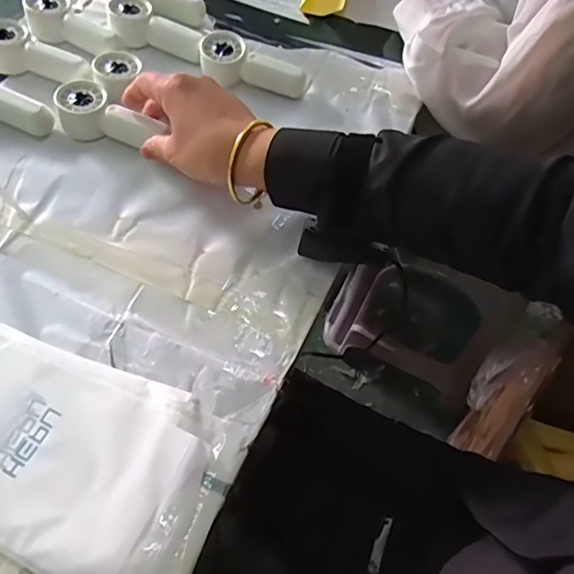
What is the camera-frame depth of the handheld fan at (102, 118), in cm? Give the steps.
Edges: (54, 92), (142, 143)
True span parallel to the image plane ≈ 9.6 cm
Span in the image = sqrt((142 - 54)^2 + (143 - 92)^2) = 102 px
Focal length ≈ 520 px
Depth = focal length * true span / span in the image = 520 * 9.6 / 102 = 48.9 cm
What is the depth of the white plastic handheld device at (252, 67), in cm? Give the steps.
Edges: (199, 42), (302, 96)
True span parallel to the image plane ≈ 11.9 cm
Span in the image = sqrt((302 - 199)^2 + (96 - 42)^2) = 116 px
Depth = focal length * true span / span in the image = 520 * 11.9 / 116 = 53.3 cm
